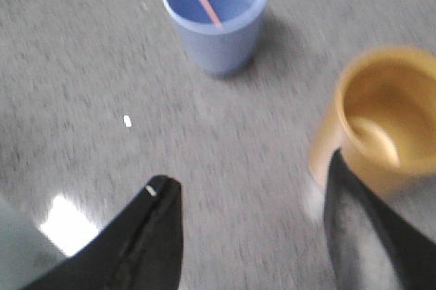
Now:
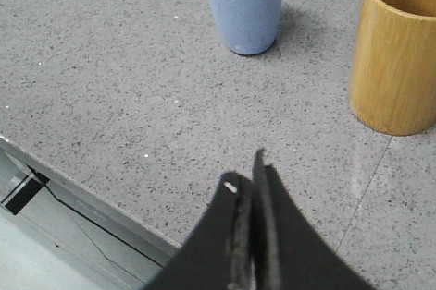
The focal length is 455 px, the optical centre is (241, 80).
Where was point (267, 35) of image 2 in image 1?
[236, 63]
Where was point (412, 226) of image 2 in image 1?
out of view
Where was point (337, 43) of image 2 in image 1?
[313, 76]
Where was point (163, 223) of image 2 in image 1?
hidden
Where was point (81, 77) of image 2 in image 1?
[31, 69]
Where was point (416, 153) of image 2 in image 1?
hidden
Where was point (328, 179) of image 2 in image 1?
[267, 248]
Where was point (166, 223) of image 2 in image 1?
hidden
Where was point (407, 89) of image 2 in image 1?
hidden
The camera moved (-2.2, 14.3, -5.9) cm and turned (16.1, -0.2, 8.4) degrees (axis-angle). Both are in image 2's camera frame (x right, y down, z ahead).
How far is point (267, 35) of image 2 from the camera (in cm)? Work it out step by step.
Same point in image 1: (236, 63)
Lens distortion: small
Without the rotation = (236, 63) rotated by (-16.1, 0.2, -8.4) degrees = (245, 193)
Parallax in y = 193 − 35 = 158 px
Pixels from centre = 193 − 80 = 113 px
Depth = (focal length × move down − pixels from centre × move ahead) / parallax = (455 × 14.3 − 113 × (-5.9)) / 158 = (6506.5 − (-666.7)) / 158 = 7173.2 / 158 = 45.4 cm
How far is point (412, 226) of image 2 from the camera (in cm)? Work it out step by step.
Same point in image 1: out of view, so can't triangulate
Depth by eye ≈ 33.8 cm
